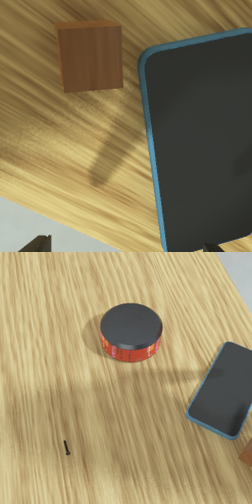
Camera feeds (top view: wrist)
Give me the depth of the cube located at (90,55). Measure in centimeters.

Looks like 15.4 cm.

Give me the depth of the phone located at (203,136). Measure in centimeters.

Looks like 20.3 cm.

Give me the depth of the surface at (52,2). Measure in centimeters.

Looks like 16.9 cm.

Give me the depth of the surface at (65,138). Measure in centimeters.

Looks like 19.4 cm.

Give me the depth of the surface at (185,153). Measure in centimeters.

Looks like 20.5 cm.

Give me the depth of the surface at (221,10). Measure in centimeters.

Looks like 18.8 cm.

